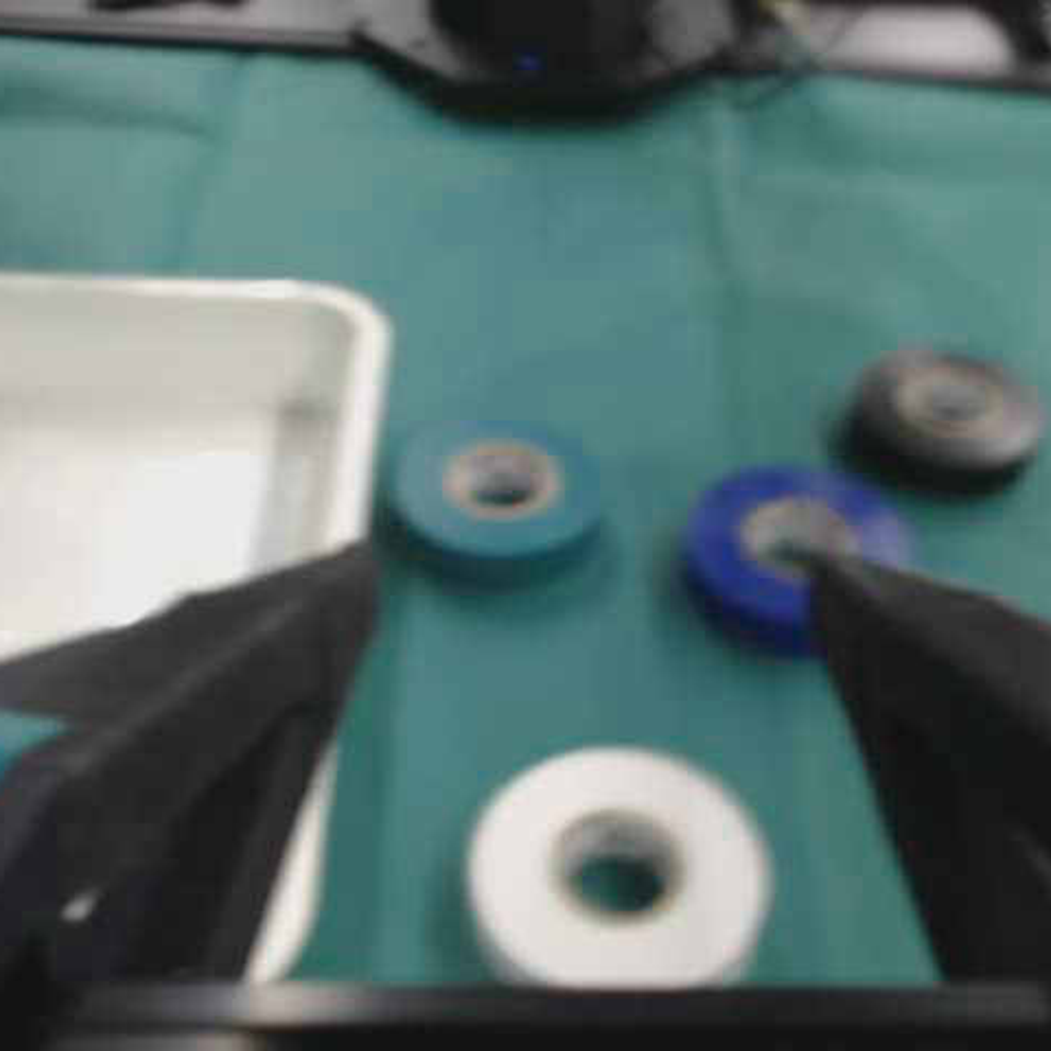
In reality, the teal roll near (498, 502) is 71 mm wide.
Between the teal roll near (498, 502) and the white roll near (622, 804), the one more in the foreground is the white roll.
